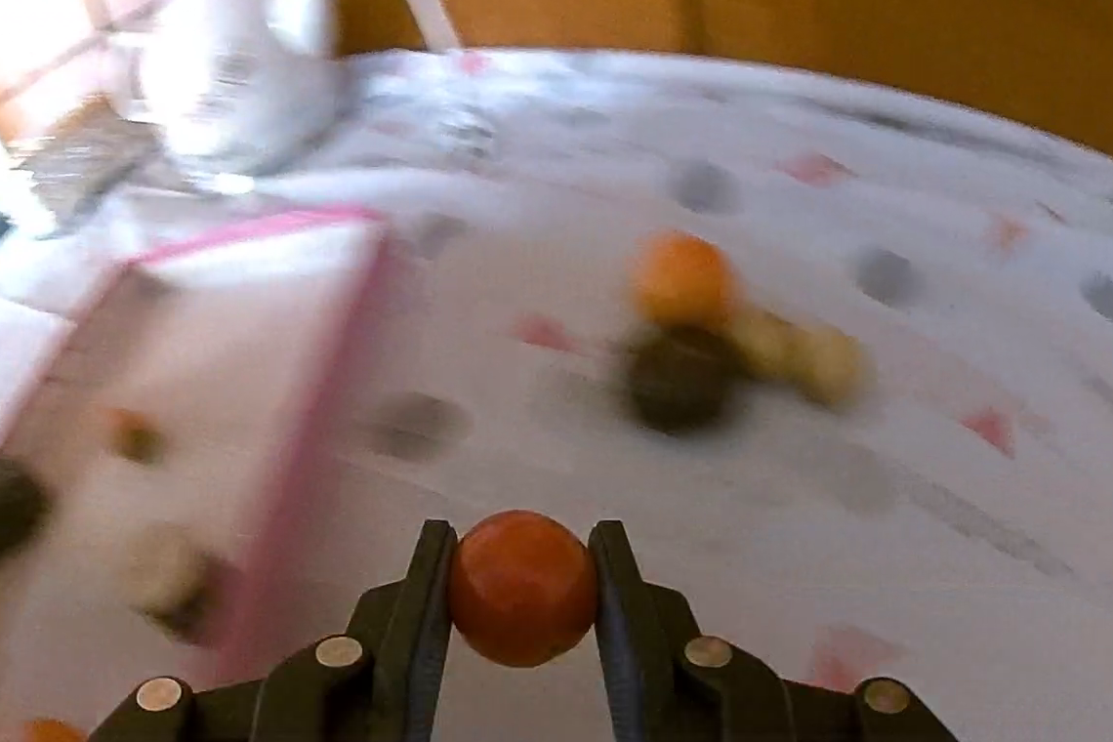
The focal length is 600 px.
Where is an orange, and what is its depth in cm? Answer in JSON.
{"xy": [682, 279], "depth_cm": 20.5}
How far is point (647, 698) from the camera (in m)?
0.069
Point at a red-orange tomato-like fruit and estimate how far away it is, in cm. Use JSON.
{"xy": [520, 583], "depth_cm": 9.7}
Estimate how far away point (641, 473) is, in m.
0.187
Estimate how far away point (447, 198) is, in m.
0.304
